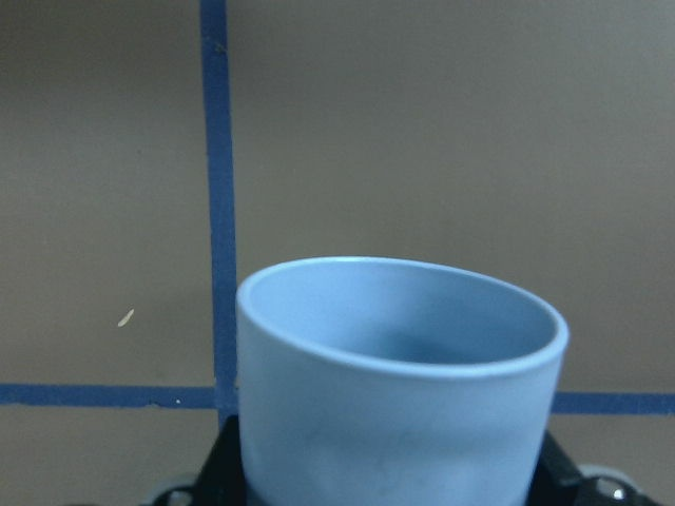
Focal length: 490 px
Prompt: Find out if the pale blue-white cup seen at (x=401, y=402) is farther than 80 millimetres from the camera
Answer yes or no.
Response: Yes.

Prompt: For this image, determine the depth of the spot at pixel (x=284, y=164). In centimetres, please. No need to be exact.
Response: 19

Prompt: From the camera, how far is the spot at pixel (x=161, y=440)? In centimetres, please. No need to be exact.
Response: 21

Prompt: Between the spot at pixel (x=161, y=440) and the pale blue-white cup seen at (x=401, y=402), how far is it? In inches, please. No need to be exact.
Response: 5

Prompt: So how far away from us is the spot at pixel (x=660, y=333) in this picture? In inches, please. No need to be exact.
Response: 8

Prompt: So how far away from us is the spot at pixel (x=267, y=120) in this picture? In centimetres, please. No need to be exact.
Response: 19

